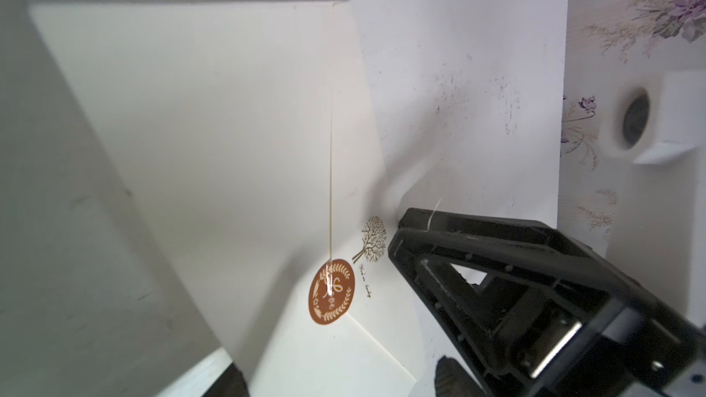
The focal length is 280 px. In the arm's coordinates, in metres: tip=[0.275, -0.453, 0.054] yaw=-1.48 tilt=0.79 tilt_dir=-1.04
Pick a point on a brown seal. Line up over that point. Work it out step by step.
Brown seal: pixel (331, 291)
Going straight down, the gripper lands at: (291, 325)
Offset right in the picture ≈ 0.022 m
Offset up in the picture ≈ 0.008 m
Picture right, in the arm's axes = (cos(yaw), sin(yaw)) = (cos(-1.48), sin(-1.48)) = (0.091, -0.996)
Picture up, in the arm's axes = (-sin(yaw), cos(yaw)) = (0.996, 0.091)
Move = offset right * picture right + offset up * picture up = 0.022 * (0.091, -0.996) + 0.008 * (0.996, 0.091) = (0.010, -0.021) m
Target = tip + move = (0.275, -0.453) + (0.010, -0.021) = (0.285, -0.474) m
Distance to move = sqrt(0.010^2 + (-0.021)^2) = 0.023 m
Lined up before the move (within 0.02 m)? 0.023 >= 0.02, so no
